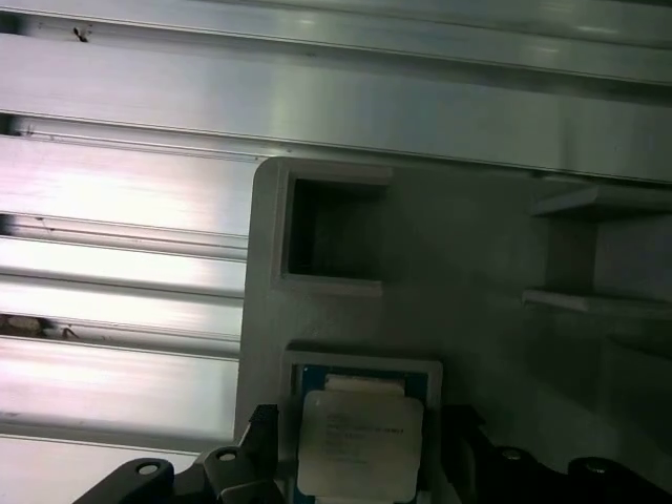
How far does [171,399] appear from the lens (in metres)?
0.166

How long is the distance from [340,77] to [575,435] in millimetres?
169

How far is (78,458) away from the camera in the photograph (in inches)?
6.56

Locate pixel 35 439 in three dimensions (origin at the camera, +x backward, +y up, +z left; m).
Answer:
(-0.167, -0.074, 0.121)

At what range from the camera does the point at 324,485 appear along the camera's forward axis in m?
0.146

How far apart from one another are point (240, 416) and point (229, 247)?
0.215 feet

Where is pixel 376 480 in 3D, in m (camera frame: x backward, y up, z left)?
(-0.147, -0.079, -0.015)

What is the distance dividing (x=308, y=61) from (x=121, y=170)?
86 millimetres

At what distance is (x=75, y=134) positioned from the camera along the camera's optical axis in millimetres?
164

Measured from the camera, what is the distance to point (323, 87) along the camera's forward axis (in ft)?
0.537

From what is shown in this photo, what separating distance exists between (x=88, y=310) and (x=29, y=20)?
0.119m

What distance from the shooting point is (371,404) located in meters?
0.146

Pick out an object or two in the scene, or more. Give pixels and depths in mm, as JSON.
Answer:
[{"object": "cpu", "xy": [363, 441], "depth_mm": 146}]

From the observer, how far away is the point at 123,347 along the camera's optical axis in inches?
6.55

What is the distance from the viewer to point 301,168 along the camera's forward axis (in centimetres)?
12.4
